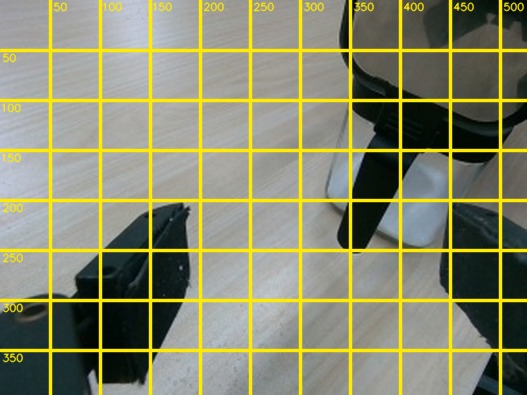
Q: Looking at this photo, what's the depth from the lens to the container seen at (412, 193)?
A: Approx. 6.9 inches
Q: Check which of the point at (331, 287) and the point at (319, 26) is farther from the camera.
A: The point at (319, 26)
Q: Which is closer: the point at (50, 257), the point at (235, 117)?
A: The point at (50, 257)
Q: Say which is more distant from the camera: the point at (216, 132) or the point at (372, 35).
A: The point at (216, 132)
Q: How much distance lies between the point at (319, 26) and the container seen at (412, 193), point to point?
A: Approx. 13.9 inches
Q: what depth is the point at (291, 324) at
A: Approx. 6.5 inches
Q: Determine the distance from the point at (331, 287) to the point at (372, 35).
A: Approx. 4.6 inches
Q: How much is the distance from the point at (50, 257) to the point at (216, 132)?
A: Approx. 5.3 inches
